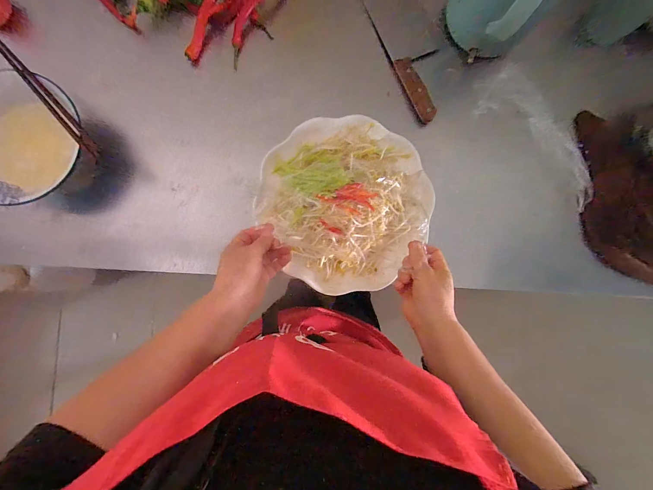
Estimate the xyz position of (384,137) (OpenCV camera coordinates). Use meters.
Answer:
(0.095, -0.176, 0.488)

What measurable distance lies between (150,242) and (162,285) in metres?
0.659

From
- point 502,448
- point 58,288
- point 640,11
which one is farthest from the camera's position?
point 58,288

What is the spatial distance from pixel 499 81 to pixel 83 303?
4.632 feet

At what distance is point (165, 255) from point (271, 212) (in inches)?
7.53

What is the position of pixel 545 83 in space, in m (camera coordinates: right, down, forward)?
(0.368, -0.272, 0.500)

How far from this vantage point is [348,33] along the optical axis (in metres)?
0.527

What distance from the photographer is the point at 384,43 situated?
526mm

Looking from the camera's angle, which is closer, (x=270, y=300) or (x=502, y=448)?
(x=502, y=448)

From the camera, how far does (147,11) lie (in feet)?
1.591

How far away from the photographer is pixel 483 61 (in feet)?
1.671

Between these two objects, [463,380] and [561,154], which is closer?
[463,380]

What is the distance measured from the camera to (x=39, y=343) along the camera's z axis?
109.6cm

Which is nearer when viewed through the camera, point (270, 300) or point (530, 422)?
point (530, 422)

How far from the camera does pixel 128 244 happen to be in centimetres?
48.4

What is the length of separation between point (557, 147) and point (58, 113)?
781 millimetres

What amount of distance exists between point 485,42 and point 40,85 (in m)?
0.674

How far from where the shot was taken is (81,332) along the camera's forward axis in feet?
3.664

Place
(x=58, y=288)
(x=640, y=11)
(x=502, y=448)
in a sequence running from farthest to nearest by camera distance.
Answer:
(x=58, y=288) > (x=640, y=11) > (x=502, y=448)

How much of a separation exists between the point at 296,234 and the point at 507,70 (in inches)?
17.69

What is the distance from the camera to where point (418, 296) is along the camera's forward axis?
1.247 feet

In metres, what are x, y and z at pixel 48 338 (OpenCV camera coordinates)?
(-1.028, 0.346, 1.099)

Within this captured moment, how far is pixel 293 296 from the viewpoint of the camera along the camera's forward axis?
43.73 inches
